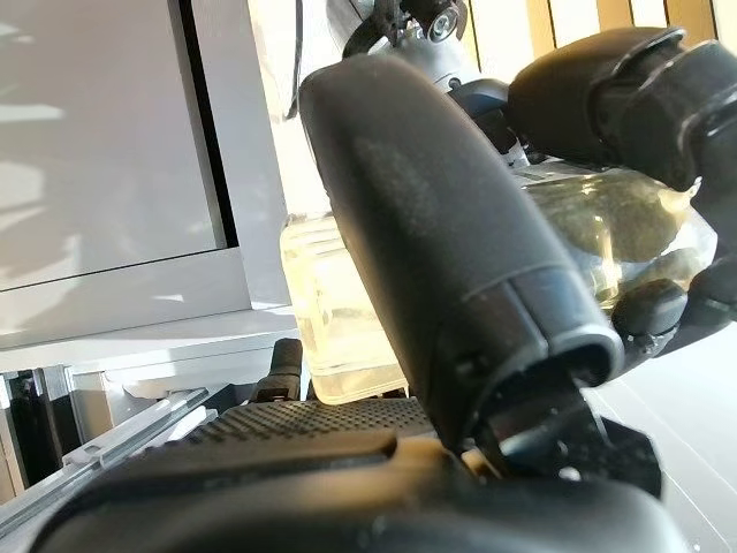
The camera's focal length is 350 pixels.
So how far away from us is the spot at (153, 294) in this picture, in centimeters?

36.1 cm

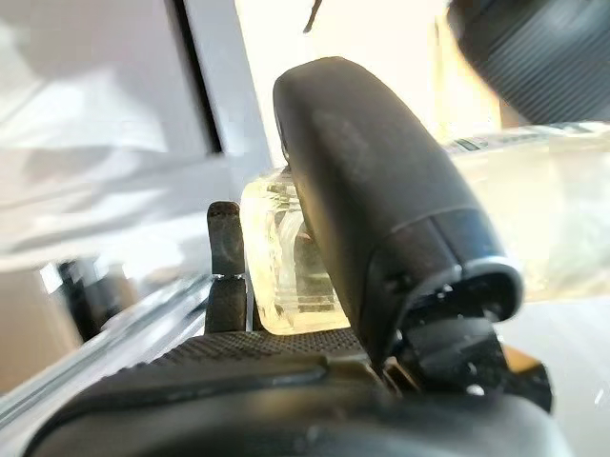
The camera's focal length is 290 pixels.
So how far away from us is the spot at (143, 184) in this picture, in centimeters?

36.2 cm

